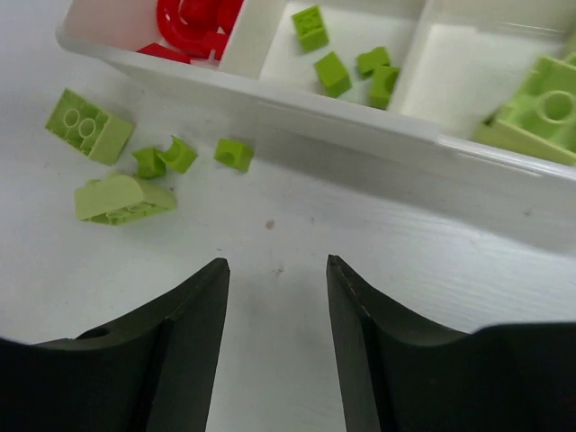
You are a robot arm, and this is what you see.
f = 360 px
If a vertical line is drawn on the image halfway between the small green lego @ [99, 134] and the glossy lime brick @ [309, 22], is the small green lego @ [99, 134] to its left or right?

left

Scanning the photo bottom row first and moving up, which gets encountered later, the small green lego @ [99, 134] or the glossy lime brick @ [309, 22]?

the glossy lime brick

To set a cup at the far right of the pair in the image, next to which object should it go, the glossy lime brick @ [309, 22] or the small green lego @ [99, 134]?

the glossy lime brick

